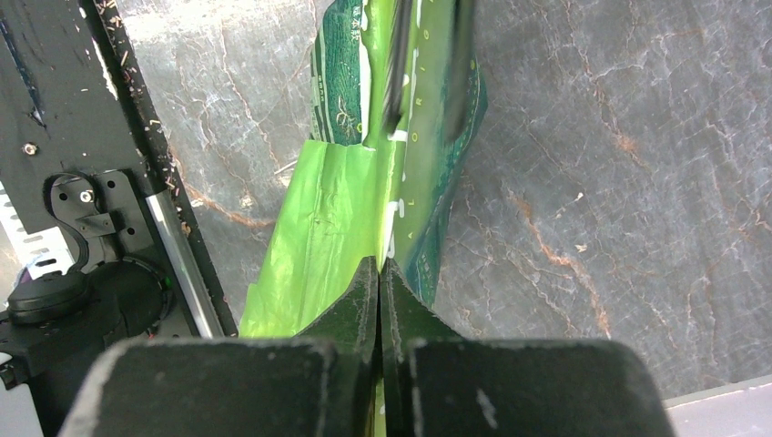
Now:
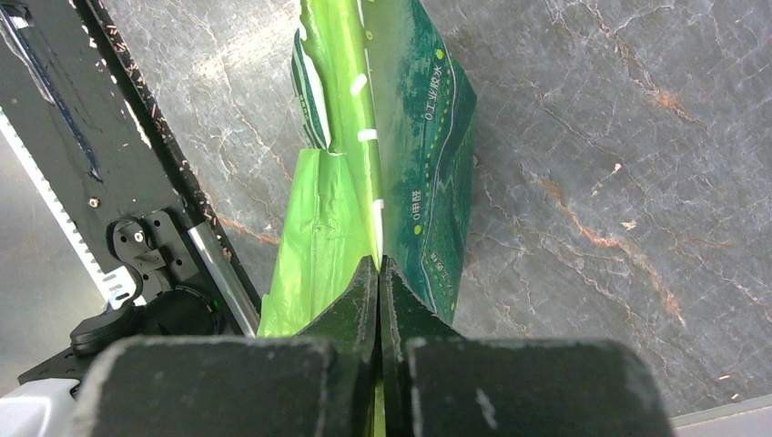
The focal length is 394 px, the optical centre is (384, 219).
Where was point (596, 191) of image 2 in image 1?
[560, 214]
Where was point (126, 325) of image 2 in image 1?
[80, 295]
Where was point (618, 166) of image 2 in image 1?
[581, 195]
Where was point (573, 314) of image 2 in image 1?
[523, 322]
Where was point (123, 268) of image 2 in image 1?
[56, 229]
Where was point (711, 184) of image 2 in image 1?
[647, 221]
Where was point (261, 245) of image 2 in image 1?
[230, 224]
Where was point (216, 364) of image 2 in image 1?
on the gripper
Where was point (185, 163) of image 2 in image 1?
[153, 123]
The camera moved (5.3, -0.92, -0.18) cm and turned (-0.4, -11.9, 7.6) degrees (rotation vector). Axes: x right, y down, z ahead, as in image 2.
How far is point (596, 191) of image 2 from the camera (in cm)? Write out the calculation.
In image 1: (560, 214)
Lens distortion: small
Without the rotation = (560, 214) rotated by (0.4, 11.9, -7.6) degrees = (667, 178)
Disparity in x = 667 - 596 = 71 px
Pixels from centre = 667 - 384 = 283 px
Depth = (focal length · move right - pixels from centre · move ahead) / disparity = (394 · 5.3 - 283 · (-0.18)) / 71 = (2088.2 - (-50.94)) / 71 = 2139.14 / 71 = 30.1 cm
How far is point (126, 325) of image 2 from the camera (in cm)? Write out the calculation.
In image 1: (80, 295)
Lens distortion: small
Without the rotation = (80, 295) rotated by (0.4, 11.9, -7.6) degrees = (204, 313)
Disparity in x = 204 - 126 = 78 px
Pixels from centre = 204 - 384 = -180 px
Depth = (focal length · move right - pixels from centre · move ahead) / disparity = (394 · 5.3 - (-180) · (-0.18)) / 78 = (2088.2 - 32.4) / 78 = 2055.8 / 78 = 26.4 cm
